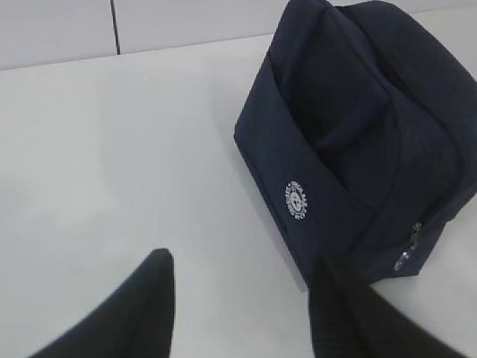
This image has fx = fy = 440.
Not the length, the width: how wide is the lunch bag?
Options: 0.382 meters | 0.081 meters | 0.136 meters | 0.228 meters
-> 0.228 meters
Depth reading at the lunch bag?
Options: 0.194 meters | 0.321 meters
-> 0.321 meters
